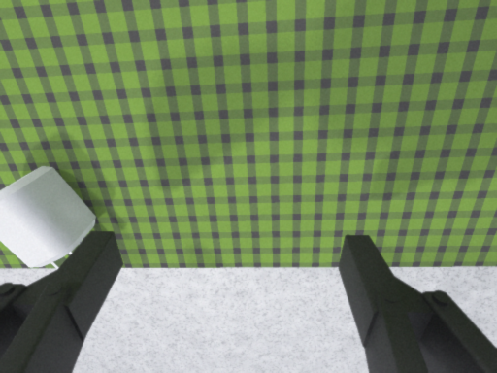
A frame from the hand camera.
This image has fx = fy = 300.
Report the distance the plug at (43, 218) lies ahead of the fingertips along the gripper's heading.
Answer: 0.4 in
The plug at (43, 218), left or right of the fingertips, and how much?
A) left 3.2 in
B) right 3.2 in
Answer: A
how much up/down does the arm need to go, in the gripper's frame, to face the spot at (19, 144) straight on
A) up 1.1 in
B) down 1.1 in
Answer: A
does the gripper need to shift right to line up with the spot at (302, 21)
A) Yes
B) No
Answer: A
